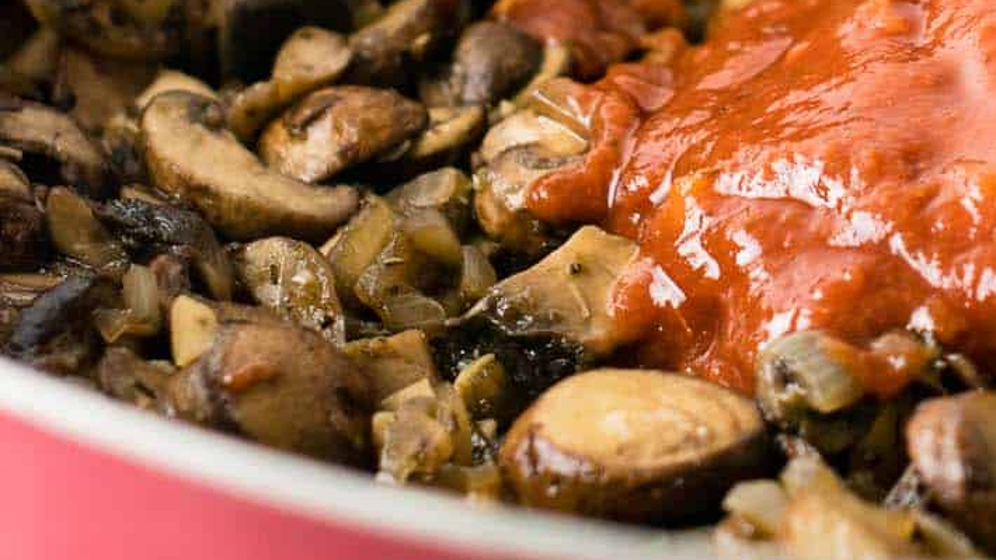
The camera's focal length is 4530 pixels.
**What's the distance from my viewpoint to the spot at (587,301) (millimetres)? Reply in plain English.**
574 mm from the camera.

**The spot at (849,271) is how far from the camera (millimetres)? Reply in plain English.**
546 mm.

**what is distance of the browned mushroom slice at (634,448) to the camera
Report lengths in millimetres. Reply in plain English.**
516 mm.

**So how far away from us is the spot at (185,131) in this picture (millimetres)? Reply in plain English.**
610 mm or so.

